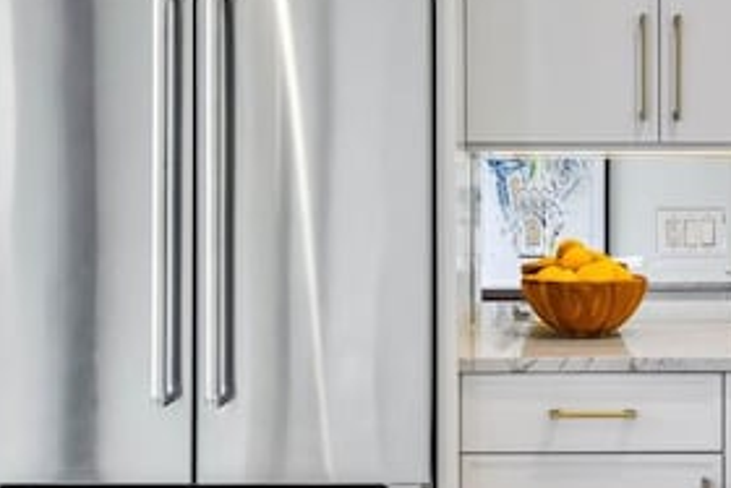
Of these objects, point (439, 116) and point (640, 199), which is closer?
point (439, 116)

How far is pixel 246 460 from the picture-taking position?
2.10m

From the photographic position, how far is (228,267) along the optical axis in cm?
208

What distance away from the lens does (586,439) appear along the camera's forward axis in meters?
2.20

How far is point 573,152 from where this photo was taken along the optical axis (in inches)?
97.3

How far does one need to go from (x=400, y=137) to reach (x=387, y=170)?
7cm

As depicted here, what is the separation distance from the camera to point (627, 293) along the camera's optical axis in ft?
7.99

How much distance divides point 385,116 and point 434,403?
543mm

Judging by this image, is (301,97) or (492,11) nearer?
(301,97)

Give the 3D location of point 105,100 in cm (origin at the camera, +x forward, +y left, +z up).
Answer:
(212, 46, 26)

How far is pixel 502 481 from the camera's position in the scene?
7.30 ft

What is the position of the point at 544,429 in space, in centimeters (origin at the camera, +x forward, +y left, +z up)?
(221, -36, -37)

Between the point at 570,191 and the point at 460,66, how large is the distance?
54cm

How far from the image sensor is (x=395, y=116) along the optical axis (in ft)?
6.71

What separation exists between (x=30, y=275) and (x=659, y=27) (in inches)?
53.8

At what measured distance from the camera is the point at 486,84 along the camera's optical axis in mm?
2438

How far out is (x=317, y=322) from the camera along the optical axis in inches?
81.6

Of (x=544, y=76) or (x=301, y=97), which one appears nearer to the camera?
(x=301, y=97)

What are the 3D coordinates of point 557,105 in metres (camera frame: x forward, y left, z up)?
(2.42, -0.42, 0.30)

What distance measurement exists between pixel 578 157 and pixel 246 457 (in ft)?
3.67

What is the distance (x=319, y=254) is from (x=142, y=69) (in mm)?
464
